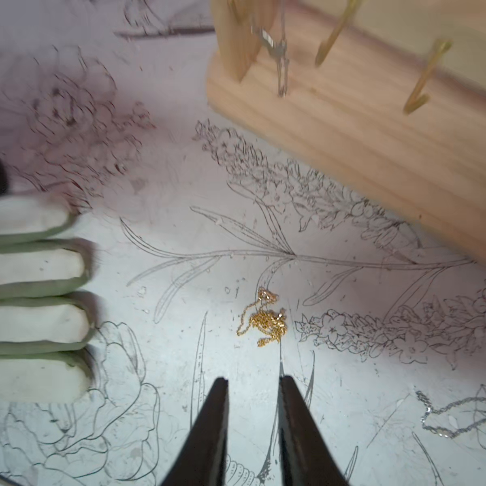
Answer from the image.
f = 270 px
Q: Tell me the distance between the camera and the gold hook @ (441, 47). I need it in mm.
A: The distance between the lens and the gold hook @ (441, 47) is 114 millimeters.
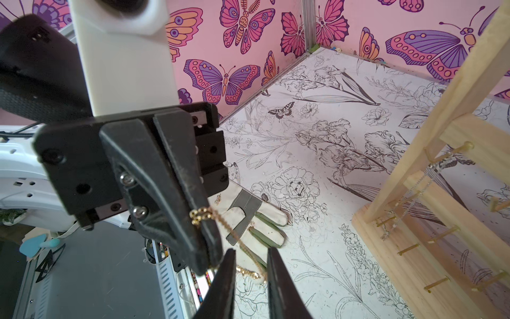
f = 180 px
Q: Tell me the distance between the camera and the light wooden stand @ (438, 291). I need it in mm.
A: The distance between the lens and the light wooden stand is 270 millimeters.
